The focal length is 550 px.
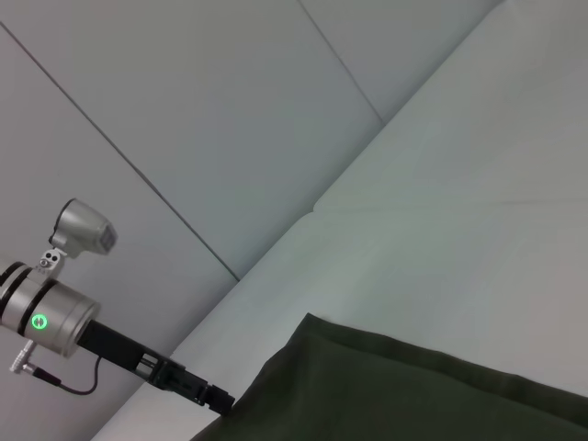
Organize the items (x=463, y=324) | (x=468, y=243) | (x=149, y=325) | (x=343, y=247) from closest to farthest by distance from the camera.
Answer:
(x=463, y=324)
(x=468, y=243)
(x=343, y=247)
(x=149, y=325)

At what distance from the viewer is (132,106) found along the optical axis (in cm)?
81.0

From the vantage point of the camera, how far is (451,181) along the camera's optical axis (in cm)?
65.4

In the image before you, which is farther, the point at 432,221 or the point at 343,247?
the point at 343,247

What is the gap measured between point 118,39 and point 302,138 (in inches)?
12.53

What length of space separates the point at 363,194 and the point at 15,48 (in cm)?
50.8

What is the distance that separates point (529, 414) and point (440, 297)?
16.0cm

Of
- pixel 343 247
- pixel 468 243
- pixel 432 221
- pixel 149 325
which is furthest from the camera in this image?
pixel 149 325

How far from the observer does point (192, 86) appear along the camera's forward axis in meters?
0.85

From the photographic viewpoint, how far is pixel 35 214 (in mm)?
759

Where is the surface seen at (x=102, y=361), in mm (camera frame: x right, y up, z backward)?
(-283, -200, -808)

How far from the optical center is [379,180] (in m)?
0.81

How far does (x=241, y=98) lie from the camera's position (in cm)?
88.3

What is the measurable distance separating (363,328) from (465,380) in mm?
149

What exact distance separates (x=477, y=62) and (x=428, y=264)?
50.9 cm

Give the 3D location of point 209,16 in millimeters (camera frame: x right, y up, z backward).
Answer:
(-138, 315, -856)

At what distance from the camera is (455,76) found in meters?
0.94

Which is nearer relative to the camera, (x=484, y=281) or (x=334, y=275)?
(x=484, y=281)

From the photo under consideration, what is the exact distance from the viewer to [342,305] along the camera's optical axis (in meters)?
0.60

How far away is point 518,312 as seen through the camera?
0.42m

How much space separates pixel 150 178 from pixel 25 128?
6.86 inches

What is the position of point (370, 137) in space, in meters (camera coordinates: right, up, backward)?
(0.128, 0.153, -0.998)

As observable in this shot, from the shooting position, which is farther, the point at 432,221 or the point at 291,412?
the point at 432,221
